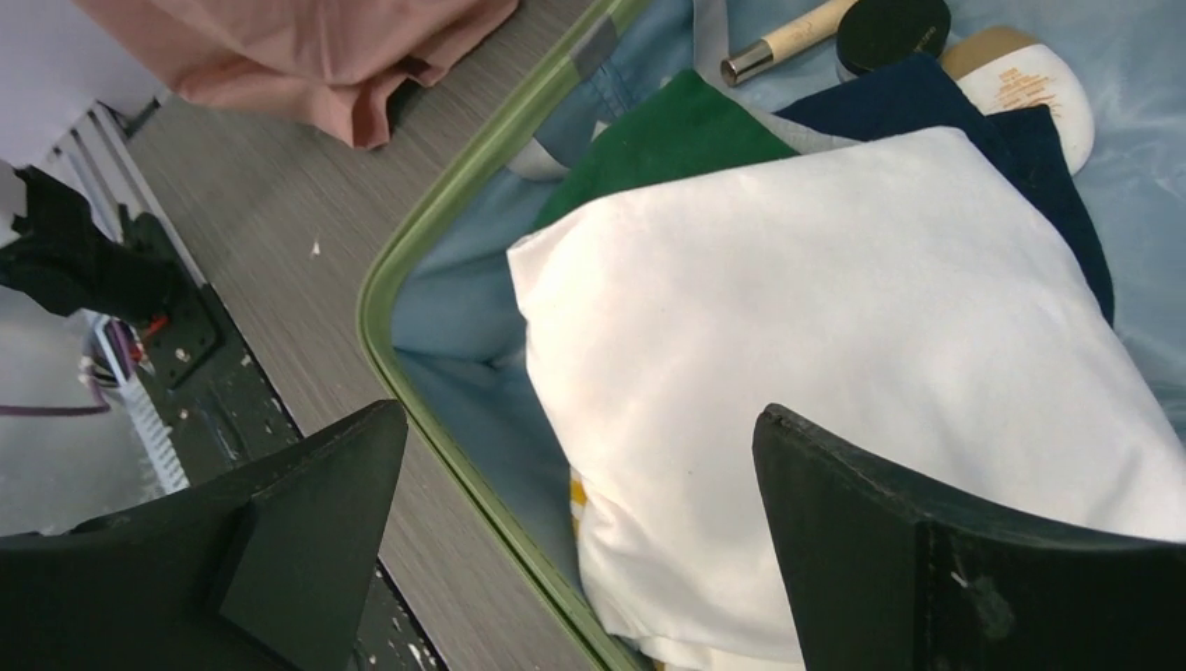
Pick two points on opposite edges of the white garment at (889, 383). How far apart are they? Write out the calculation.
Physical span ~ 22.1 cm
Edges: (573, 465), (1106, 327)
Span in the image = sqrt((1106 - 573)**2 + (465 - 327)**2) = 551 px
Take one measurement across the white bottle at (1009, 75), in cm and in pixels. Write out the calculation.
Physical span ~ 8.8 cm
Edges: (960, 42), (1094, 133)
Span in the image = sqrt((1094 - 960)**2 + (133 - 42)**2) = 162 px
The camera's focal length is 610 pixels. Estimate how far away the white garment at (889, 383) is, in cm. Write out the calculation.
Distance from the camera = focal length * physical span / span in the image = 610 * 22.1 / 551 = 24.5 cm
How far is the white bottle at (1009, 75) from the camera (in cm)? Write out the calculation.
Distance from the camera = focal length * physical span / span in the image = 610 * 8.8 / 162 = 33.1 cm
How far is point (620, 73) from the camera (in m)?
0.341
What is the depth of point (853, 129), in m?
0.326
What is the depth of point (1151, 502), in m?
0.210
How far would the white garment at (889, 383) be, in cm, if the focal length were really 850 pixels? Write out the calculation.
Distance from the camera = focal length * physical span / span in the image = 850 * 22.1 / 551 = 34.1 cm
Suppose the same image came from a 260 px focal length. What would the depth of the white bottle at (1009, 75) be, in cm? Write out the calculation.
Distance from the camera = focal length * physical span / span in the image = 260 * 8.8 / 162 = 14.1 cm
